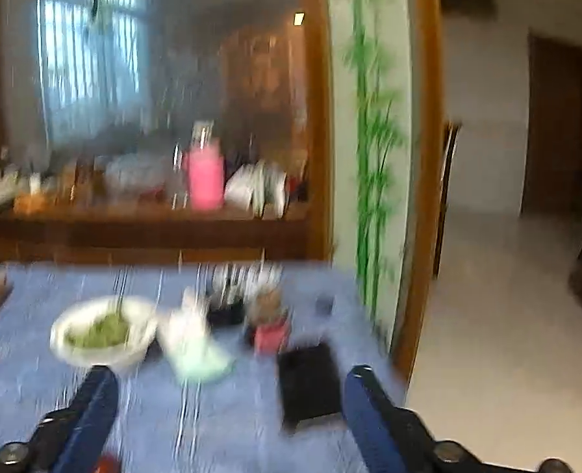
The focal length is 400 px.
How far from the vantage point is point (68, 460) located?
0.214ft

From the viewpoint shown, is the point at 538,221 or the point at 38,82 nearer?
the point at 38,82

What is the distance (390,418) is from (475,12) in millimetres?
4360

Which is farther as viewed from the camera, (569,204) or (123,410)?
(569,204)

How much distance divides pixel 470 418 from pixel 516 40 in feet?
12.08

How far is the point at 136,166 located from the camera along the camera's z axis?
1.12 meters

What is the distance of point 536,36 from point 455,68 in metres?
1.06

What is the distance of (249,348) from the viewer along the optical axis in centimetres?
52.3

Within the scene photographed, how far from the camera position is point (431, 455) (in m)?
0.08

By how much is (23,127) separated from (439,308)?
7.296 ft

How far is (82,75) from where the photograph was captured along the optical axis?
108.6cm

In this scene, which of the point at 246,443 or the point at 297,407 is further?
the point at 297,407

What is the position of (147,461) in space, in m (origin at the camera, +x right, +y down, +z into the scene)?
(-0.133, 0.218, 0.324)

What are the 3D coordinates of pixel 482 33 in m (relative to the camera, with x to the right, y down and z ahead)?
(1.993, -2.039, 3.319)

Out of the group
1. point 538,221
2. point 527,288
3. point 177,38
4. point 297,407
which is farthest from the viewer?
point 538,221

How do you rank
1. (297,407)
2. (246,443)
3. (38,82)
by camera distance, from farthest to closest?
(38,82)
(297,407)
(246,443)

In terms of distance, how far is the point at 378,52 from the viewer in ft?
2.92

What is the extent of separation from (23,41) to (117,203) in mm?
796

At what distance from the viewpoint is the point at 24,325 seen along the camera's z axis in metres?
0.54

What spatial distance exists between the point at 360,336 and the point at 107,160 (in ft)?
3.22

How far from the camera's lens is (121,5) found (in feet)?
3.28

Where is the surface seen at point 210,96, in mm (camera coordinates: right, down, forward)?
(-216, -395, 1055)

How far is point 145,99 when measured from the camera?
1085 millimetres
